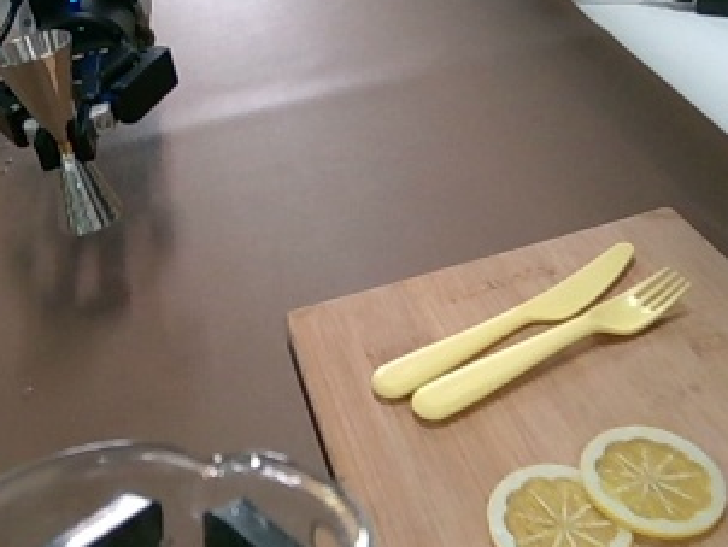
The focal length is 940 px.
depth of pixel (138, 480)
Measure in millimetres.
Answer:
220 millimetres
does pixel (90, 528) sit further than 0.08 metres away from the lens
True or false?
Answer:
true
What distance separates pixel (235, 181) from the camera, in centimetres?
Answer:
69.8 centimetres
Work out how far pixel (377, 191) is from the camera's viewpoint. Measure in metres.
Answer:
0.660 metres
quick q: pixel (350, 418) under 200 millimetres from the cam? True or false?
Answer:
false
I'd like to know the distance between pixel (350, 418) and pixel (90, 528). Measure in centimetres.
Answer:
34.4 centimetres
